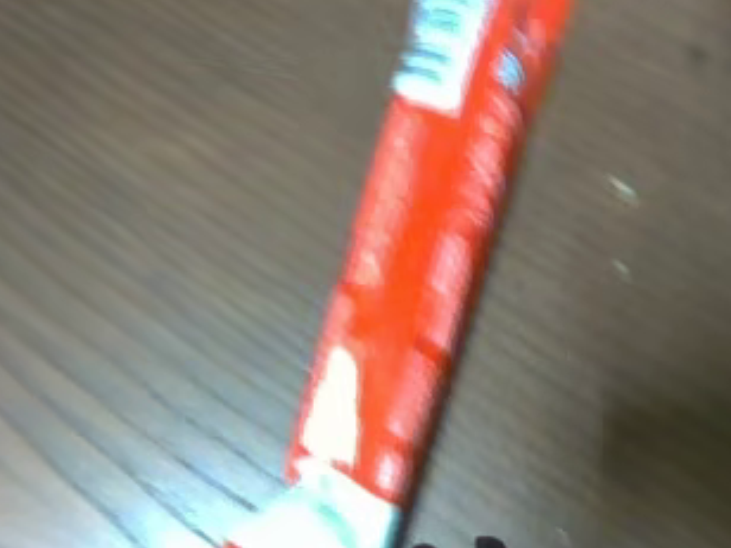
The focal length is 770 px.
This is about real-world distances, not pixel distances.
Euclidean distance pixel [89, 24] to pixel [103, 461] = 105 millimeters.
Euclidean distance pixel [236, 319] to pixel [440, 451] = 55 millimeters.
Euclidean distance pixel [314, 385] to pixel [437, 55] = 76 millimeters.
more remote of pixel [89, 24] and pixel [314, 385] = Pixel [89, 24].
range to pixel [440, 451] = 163 millimeters.
